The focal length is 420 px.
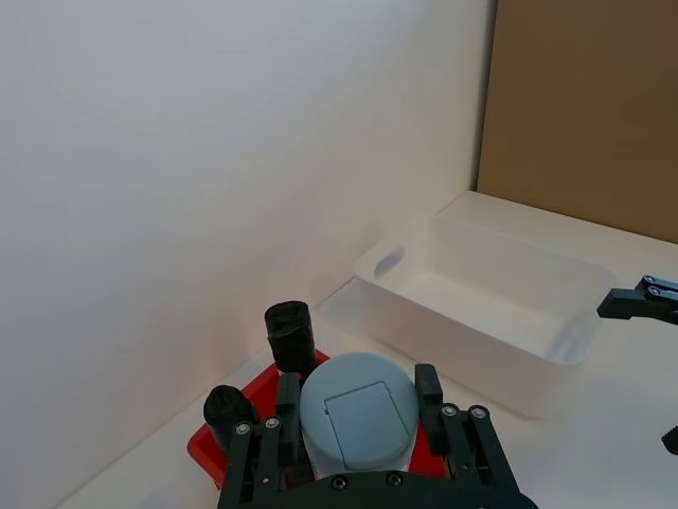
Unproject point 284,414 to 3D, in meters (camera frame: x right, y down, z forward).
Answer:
(-0.023, 0.066, 0.167)

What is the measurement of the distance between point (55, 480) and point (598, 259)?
84.3 cm

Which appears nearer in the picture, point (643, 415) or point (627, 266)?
point (643, 415)

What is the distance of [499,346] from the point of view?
44.9 cm

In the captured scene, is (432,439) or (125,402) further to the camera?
(125,402)

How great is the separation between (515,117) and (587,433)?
601 millimetres

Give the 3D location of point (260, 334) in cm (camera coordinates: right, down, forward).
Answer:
(-11.8, 12.5, 60.6)

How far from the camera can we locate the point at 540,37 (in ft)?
2.454

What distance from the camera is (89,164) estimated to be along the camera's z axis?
367 millimetres

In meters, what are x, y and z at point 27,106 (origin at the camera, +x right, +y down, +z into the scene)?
(-0.244, -0.110, 0.321)

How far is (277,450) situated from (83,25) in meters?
0.359

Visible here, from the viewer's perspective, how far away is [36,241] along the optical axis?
354 millimetres

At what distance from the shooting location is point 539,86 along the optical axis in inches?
30.80

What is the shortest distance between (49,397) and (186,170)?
0.260 metres

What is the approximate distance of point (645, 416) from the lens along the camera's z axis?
48.6cm

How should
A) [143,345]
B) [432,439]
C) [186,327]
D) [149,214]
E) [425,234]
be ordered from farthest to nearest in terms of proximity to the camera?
1. [425,234]
2. [186,327]
3. [143,345]
4. [149,214]
5. [432,439]

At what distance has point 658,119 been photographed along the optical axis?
2.263ft

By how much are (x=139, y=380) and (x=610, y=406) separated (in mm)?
557

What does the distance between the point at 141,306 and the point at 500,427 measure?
0.429 m

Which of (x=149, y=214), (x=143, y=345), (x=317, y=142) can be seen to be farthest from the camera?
(x=317, y=142)

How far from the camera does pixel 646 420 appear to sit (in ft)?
1.577

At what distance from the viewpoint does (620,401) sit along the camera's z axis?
0.503 meters

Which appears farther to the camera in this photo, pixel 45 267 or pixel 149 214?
pixel 149 214
